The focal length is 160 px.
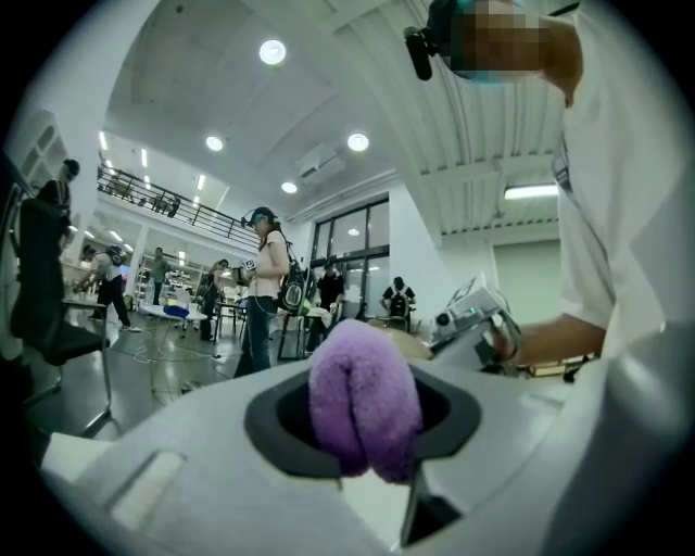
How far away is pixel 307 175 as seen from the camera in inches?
162.49

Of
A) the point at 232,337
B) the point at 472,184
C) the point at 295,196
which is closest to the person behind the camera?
the point at 472,184

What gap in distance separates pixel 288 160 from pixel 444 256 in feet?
17.212

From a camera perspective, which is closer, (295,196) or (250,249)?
(250,249)

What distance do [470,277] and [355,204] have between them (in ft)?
12.805

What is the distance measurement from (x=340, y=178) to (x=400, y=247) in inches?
124.82

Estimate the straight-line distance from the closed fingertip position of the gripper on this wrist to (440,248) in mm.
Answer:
3764

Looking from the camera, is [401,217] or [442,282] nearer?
[442,282]

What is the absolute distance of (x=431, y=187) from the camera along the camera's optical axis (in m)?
1.848

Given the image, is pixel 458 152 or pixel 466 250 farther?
pixel 466 250

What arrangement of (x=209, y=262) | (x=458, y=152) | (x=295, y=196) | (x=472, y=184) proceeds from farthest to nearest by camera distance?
(x=295, y=196), (x=209, y=262), (x=472, y=184), (x=458, y=152)

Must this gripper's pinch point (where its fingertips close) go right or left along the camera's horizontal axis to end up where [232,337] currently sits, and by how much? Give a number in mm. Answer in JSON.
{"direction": "left", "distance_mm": 2588}

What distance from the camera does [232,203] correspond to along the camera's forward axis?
4592mm

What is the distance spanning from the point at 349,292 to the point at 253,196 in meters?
4.841

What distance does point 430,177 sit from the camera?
1799 mm

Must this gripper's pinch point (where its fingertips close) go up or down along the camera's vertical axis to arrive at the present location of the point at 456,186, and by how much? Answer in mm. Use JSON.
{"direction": "up", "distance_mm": 1280}

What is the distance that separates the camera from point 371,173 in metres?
4.605

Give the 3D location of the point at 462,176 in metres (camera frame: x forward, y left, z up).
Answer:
(1.589, -1.289, 1.177)

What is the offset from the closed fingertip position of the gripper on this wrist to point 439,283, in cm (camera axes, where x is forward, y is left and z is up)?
(310.2, -176.4, -16.2)

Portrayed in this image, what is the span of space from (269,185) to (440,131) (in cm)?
592.9

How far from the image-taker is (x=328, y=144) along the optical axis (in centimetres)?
382.8

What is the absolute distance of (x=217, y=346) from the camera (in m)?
2.040

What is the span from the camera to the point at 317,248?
19.697 feet

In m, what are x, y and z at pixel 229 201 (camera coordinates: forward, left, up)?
(4.504, 4.287, 2.480)

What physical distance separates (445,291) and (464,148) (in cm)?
258.4

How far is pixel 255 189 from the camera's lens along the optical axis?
4.864 m

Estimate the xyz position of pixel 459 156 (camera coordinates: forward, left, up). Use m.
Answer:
(1.454, -1.212, 1.356)
